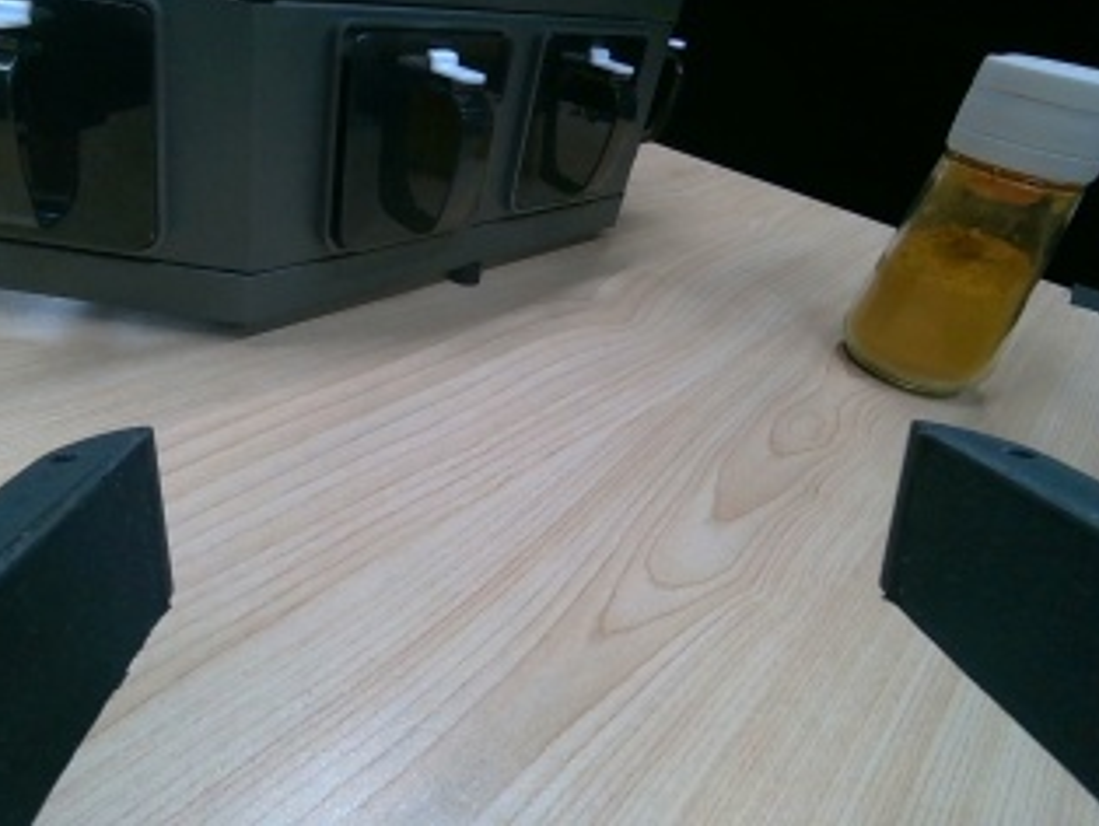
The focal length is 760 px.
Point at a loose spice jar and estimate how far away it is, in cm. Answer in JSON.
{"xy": [995, 225], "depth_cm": 30.9}
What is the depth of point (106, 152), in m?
0.25
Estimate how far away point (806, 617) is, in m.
0.21
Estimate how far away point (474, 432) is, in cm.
26.4
